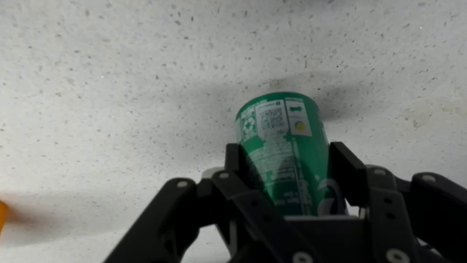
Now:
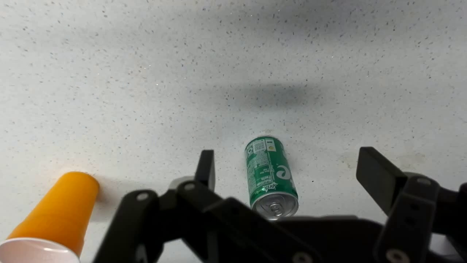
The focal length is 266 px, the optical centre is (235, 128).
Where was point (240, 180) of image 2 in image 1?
hidden
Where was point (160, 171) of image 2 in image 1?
[96, 172]
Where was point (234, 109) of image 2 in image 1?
[199, 45]
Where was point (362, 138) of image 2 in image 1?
[450, 74]
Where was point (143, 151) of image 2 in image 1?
[48, 146]
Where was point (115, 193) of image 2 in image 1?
[39, 209]
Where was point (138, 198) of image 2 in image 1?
on the gripper
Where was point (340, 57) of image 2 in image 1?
out of view
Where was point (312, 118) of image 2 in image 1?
[362, 46]
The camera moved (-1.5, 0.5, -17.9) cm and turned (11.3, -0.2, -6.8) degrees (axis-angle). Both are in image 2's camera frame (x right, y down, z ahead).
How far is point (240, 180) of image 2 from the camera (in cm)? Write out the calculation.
Same point in image 1: hidden, so can't triangulate
Depth by eye ≈ 42.6 cm
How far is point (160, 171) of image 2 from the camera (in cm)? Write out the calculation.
Same point in image 1: (96, 172)
Lens distortion: small
Without the rotation = (96, 172) rotated by (-11.3, 0.2, 6.8) degrees = (83, 210)
Shift in x = 83 − 160 = -77 px
Pixels from centre = 83 − 235 = -152 px
Depth = (focal length × move right − pixels from centre × move ahead) / shift = (266 × (-1.5) − (-152) × (-17.9)) / (-77) = (-399 − 2720.8) / (-77) = -3119.8 / (-77) = 40.5 cm
